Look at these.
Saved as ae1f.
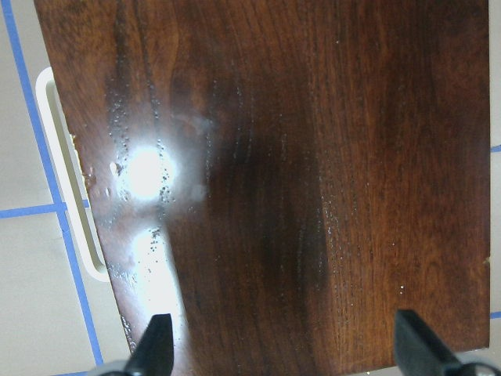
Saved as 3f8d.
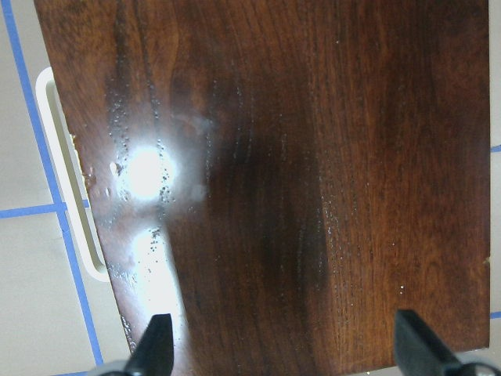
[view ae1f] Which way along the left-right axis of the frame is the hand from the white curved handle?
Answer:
right
